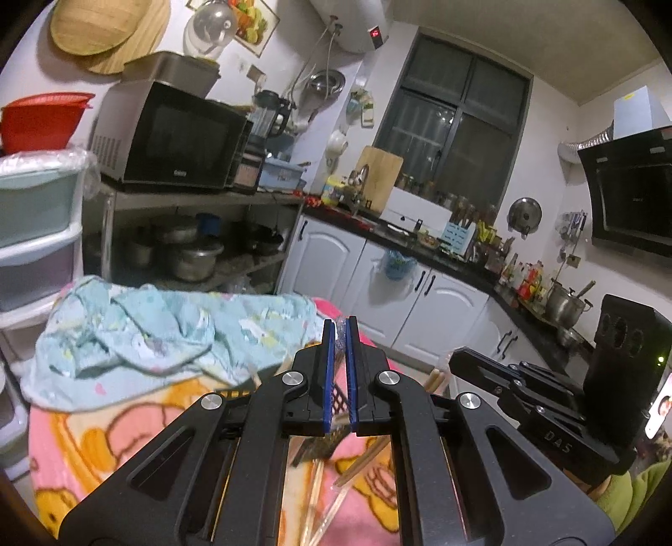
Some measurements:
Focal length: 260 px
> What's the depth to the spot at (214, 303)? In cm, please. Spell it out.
fifty-nine centimetres
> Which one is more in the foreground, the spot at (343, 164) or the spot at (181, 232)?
the spot at (181, 232)
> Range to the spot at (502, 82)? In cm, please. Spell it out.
one hundred fifty-one centimetres
